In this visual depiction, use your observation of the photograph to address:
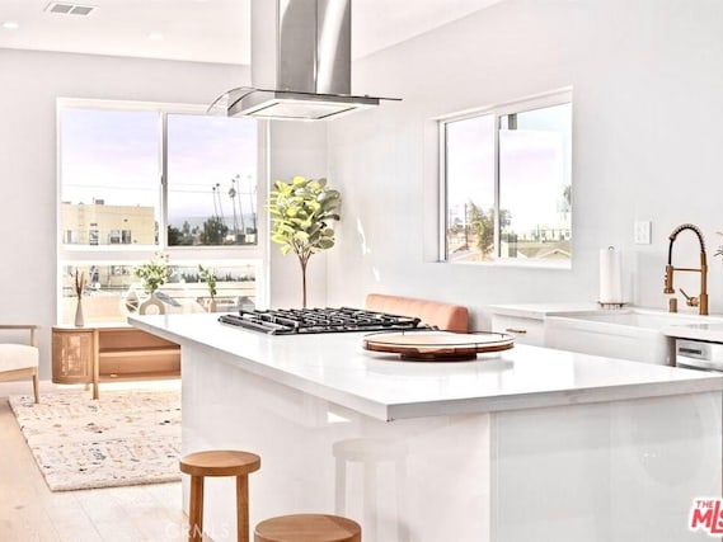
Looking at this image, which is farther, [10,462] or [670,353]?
[10,462]

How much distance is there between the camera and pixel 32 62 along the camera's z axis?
7880mm

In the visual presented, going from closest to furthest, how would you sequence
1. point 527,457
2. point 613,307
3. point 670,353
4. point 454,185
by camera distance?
point 527,457, point 670,353, point 613,307, point 454,185

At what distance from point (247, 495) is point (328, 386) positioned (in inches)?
38.0

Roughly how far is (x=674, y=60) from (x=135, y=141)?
16.5 feet

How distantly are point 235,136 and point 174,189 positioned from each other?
75 centimetres

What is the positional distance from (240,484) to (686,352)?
1789 millimetres

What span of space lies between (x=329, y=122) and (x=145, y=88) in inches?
65.8

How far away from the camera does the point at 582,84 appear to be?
18.1 feet

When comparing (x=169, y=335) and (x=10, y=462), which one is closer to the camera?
(x=169, y=335)

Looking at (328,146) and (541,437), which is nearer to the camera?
(541,437)

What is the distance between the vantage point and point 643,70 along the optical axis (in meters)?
5.04

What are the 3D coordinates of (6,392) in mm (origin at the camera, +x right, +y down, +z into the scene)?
(-2878, 990, 7900)

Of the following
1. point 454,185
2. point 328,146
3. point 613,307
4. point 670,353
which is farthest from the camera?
point 328,146

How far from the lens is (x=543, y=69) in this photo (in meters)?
5.86

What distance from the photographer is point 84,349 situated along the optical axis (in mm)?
7724

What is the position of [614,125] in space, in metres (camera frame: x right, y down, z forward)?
(1.35, -0.78, 5.27)

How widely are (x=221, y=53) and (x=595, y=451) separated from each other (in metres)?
6.34

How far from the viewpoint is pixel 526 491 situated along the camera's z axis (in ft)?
7.62

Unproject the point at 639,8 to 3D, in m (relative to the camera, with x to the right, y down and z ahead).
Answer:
(1.43, -1.35, 5.06)

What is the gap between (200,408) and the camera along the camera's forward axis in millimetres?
4289

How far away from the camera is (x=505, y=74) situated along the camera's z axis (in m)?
6.22

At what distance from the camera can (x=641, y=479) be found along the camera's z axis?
251 centimetres
